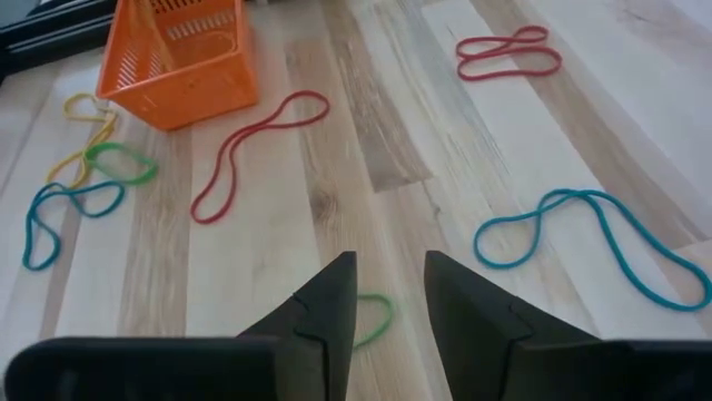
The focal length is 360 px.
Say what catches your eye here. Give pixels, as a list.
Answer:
- green band [373, 318]

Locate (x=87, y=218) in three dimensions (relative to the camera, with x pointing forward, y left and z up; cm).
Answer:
(27.4, 20.8, -1.2)

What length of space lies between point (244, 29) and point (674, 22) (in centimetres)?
32.5

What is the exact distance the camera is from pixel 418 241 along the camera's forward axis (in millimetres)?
218

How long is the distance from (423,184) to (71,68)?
0.409 m

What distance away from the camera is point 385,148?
0.846ft

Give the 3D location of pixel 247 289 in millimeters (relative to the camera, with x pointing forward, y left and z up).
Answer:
(222, 68, -53)

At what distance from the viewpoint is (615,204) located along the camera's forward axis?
0.207 meters

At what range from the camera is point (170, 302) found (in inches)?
8.91

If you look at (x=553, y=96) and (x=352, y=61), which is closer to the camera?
(x=553, y=96)

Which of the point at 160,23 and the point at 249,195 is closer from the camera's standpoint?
the point at 249,195

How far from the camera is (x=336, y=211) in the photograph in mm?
239

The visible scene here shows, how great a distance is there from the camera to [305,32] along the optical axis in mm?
346

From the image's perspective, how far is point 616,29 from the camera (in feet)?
0.906

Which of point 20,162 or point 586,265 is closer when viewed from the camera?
point 586,265

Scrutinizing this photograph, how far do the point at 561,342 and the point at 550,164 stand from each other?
19.8 centimetres

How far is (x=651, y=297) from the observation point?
0.588ft

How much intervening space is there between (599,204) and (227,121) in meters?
0.275
